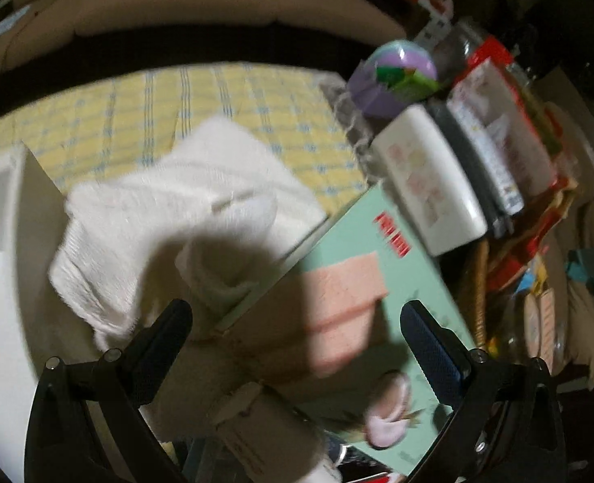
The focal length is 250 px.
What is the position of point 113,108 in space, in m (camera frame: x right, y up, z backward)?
(-0.201, 0.142, -0.190)

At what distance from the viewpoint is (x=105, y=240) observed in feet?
0.38

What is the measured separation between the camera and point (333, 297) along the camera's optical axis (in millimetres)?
120

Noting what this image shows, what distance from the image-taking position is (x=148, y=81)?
216mm

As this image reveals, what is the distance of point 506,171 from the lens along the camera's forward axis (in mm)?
200

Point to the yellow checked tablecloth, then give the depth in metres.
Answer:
[154, 108], 0.210 metres

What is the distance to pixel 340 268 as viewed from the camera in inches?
4.99

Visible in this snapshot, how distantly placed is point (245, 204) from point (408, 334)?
0.351ft

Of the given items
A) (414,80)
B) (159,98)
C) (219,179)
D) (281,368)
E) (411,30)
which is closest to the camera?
(281,368)

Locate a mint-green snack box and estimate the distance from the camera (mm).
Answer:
(377, 293), 133 mm

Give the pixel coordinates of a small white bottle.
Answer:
[264,428]

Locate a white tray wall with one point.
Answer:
[1,196]

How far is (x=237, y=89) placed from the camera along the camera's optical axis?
0.26 m

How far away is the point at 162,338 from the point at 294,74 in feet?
1.20

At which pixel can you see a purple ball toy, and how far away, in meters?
(394, 74), 0.262 meters

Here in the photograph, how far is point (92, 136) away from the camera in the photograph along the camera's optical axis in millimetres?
173

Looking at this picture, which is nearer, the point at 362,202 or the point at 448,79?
the point at 362,202

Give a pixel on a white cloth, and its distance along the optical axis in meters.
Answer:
[167, 220], 0.136 meters

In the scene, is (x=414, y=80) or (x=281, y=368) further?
(x=414, y=80)

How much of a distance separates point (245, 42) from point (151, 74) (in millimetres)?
549

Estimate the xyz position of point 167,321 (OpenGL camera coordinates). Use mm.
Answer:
(-50, -32, -85)

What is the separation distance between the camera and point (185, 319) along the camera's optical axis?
9.8 cm

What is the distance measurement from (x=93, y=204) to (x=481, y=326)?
1.115ft
